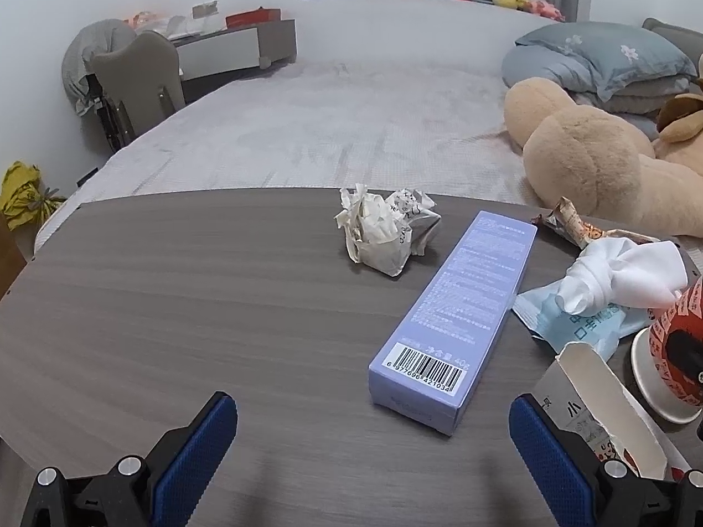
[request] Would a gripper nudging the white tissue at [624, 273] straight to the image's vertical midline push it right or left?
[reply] Left
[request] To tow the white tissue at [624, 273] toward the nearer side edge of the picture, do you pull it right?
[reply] Yes
